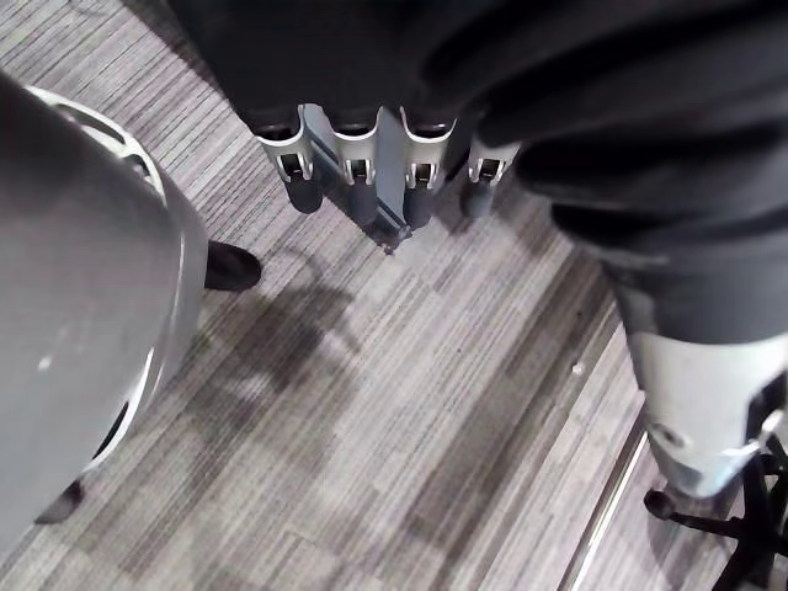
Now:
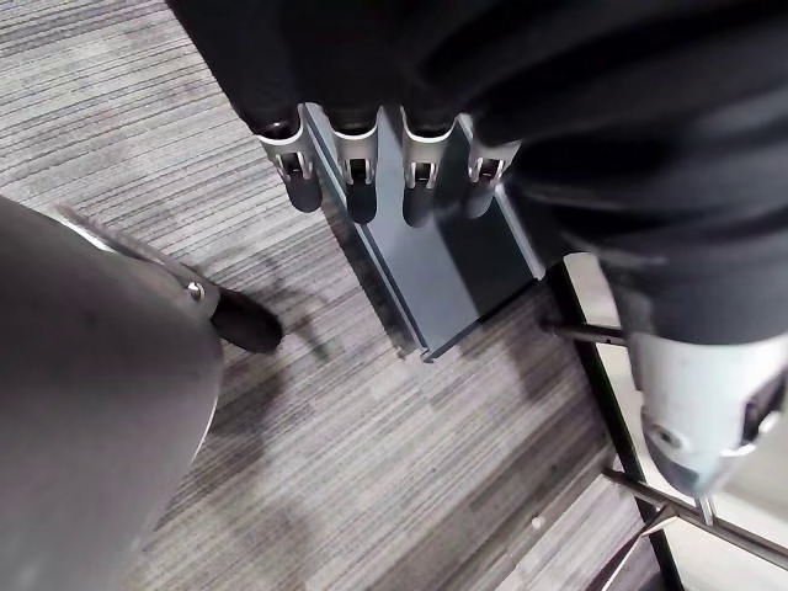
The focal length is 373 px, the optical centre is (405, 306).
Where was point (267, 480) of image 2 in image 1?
[302, 405]
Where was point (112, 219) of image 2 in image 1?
hidden
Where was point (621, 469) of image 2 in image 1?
hidden
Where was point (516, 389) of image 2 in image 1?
[517, 250]
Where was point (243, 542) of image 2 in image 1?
[301, 464]
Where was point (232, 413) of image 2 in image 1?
[241, 355]
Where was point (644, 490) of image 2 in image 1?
hidden
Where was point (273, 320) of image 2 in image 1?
[247, 255]
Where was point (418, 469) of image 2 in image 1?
[443, 354]
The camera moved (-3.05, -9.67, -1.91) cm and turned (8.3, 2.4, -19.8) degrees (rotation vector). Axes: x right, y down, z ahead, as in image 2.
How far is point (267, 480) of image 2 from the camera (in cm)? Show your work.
Same point in image 1: (302, 405)
Lens distortion: small
Without the rotation = (302, 405) rotated by (-8.3, -2.4, 19.8) degrees = (242, 419)
Parallax in y = 419 - 480 = -61 px
Pixels from centre = 419 - 306 = 113 px
Depth = (focal length * move down - pixels from centre * move ahead) / parallax = (373 * (-9.67) - 113 * (-1.91)) / (-61) = (-3606.91 - (-215.83)) / (-61) = -3391.08 / (-61) = 55.6 cm
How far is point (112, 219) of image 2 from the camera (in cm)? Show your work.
Same point in image 1: hidden, so can't triangulate
Depth ~ 47.3 cm
